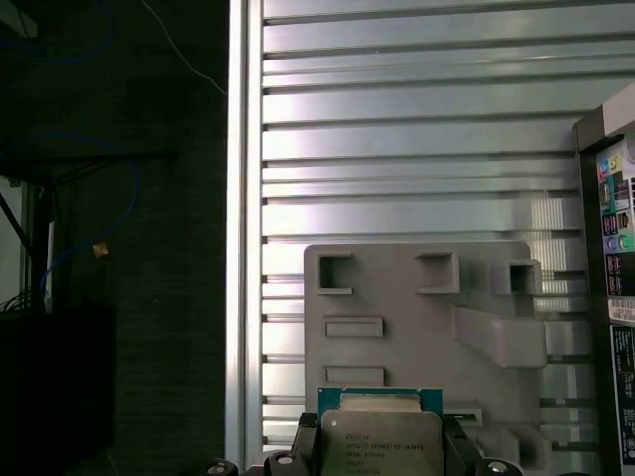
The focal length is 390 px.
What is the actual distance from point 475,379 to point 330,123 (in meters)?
0.294

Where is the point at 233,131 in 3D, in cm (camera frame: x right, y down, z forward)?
(-8.9, -11.9, 41.6)

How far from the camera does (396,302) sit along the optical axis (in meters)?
0.384

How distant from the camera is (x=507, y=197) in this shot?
15.45 inches

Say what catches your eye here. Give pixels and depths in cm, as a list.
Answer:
- cpu [381,441]: 15.1 cm

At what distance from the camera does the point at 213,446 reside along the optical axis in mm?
1339

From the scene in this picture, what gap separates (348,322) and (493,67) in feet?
0.976

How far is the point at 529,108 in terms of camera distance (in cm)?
39.5

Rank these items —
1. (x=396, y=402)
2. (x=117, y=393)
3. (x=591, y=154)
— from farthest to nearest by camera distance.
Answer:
(x=117, y=393)
(x=591, y=154)
(x=396, y=402)

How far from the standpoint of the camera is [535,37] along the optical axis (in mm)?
398

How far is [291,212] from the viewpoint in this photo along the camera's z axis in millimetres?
400

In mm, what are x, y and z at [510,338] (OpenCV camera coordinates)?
(119, 58, 241)

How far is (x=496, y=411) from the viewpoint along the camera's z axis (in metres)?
0.376

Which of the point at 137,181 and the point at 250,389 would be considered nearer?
the point at 250,389

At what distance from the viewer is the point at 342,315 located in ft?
1.263

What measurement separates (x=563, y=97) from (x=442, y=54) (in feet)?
0.425

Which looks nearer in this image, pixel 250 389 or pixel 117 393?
pixel 250 389

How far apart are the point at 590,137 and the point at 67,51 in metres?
1.739
